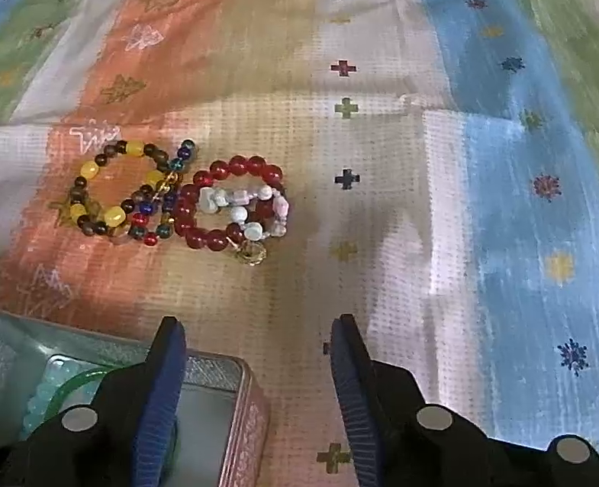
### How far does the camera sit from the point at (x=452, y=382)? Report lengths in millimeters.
229mm

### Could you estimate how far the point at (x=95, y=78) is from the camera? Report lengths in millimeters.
377mm

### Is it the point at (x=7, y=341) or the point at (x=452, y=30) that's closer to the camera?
the point at (x=7, y=341)

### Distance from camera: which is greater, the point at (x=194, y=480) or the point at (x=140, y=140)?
the point at (x=140, y=140)

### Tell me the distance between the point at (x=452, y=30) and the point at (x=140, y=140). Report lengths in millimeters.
284mm

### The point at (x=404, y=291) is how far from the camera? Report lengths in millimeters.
255mm

